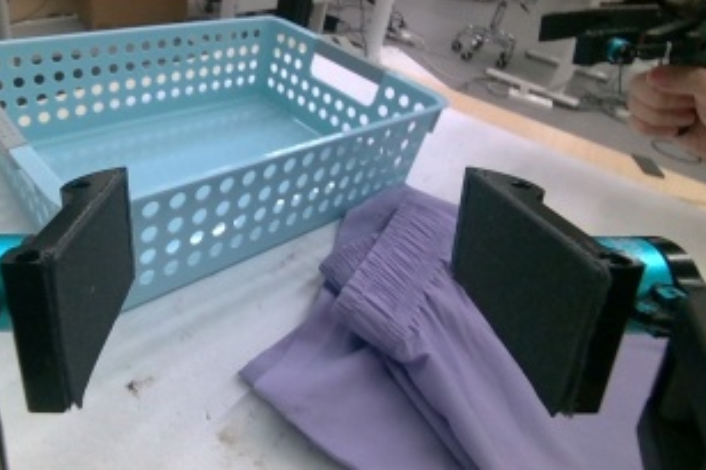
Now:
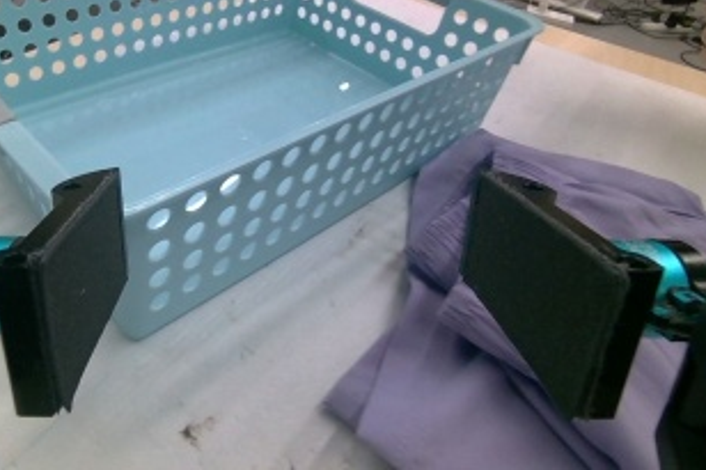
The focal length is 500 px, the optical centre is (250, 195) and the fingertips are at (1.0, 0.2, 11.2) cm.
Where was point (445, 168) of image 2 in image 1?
[368, 211]
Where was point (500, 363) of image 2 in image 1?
[379, 352]
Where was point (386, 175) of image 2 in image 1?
[315, 212]
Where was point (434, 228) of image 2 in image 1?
[343, 251]
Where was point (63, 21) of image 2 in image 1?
[70, 78]
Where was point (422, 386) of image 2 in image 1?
[314, 364]
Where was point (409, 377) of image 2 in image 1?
[307, 358]
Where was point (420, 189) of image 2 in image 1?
[346, 227]
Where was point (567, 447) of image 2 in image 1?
[421, 415]
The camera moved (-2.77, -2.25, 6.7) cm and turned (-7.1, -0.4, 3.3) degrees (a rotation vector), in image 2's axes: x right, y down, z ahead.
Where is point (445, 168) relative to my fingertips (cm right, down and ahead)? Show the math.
In image 1: (368, 211)
Lens distortion: small
With the camera's turn undone = (368, 211) rotated by (7.1, 0.4, -3.3) degrees = (371, 142)
Disparity in x = 371 - 445 = -74 px
Pixels from centre = 371 - 250 = 121 px
Depth = (focal length * move right - pixels from centre * move ahead) / disparity = (500 * (-2.77) - 121 * 6.7) / (-74) = (-1385 - 810.7) / (-74) = -2195.7 / (-74) = 29.7 cm
Right of the camera ≈ 11.7 cm
Down from the camera ≈ -1.6 cm
From the fingertips = (right, down, depth) - fingertips = (11.7, -1.6, 29.7) - (1.0, 0.2, 11.2) = (10.7, -1.8, 18.5) cm
Is that point where the fingertips would close? no
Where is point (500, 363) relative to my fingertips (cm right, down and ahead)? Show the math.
In image 1: (379, 352)
Lens distortion: small
With the camera's turn undone = (379, 352) rotated by (7.1, 0.4, -3.3) degrees = (386, 279)
Disparity in x = 386 - 500 = -114 px
Pixels from centre = 386 - 250 = 136 px
Depth = (focal length * move right - pixels from centre * move ahead) / disparity = (500 * (-2.77) - 136 * 6.7) / (-114) = (-1385 - 911.2) / (-114) = -2296.2 / (-114) = 20.1 cm
Right of the camera ≈ 10.2 cm
Down from the camera ≈ 6.8 cm
From the fingertips = (right, down, depth) - fingertips = (10.2, 6.8, 20.1) - (1.0, 0.2, 11.2) = (9.2, 6.6, 8.9) cm
Is that point where the fingertips would close? no
